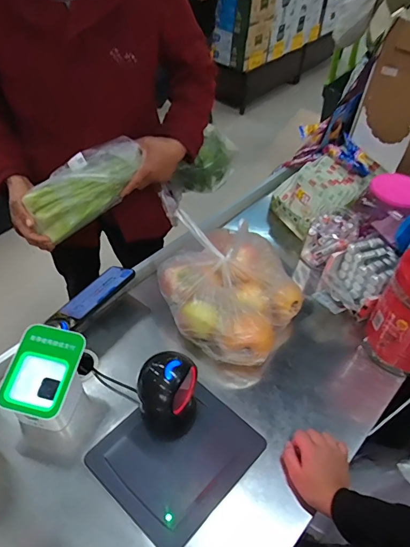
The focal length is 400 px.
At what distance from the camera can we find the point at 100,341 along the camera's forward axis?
30.09 inches

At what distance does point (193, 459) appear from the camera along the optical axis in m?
0.625

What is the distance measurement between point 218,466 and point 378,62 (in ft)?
3.221

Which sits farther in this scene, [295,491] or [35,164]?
[35,164]

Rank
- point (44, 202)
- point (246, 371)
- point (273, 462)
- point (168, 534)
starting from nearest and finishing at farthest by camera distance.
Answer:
point (168, 534), point (273, 462), point (246, 371), point (44, 202)

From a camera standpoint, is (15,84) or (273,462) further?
(15,84)

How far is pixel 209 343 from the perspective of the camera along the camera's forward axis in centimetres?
71.6

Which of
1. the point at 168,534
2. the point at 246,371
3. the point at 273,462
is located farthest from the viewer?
the point at 246,371

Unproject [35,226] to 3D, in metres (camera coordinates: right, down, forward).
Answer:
(-0.359, -0.098, 0.851)

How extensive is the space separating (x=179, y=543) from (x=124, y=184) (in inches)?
27.97

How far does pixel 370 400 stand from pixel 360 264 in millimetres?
262

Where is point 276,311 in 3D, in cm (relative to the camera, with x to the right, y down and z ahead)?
(13.4, 7.2, 76.7)

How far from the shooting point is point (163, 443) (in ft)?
2.094

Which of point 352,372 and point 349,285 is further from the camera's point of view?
point 349,285

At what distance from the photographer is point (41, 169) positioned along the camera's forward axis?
3.051 ft

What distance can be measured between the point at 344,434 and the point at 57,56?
0.888 meters

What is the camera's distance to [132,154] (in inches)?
35.09

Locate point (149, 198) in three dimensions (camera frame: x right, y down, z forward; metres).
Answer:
(-0.136, -0.180, 0.997)

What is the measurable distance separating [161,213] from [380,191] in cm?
50.5

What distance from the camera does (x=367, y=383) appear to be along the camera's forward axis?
746mm

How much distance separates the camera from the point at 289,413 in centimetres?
68.5

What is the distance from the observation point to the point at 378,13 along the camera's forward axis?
1628mm

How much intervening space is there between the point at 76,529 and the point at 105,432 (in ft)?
0.475
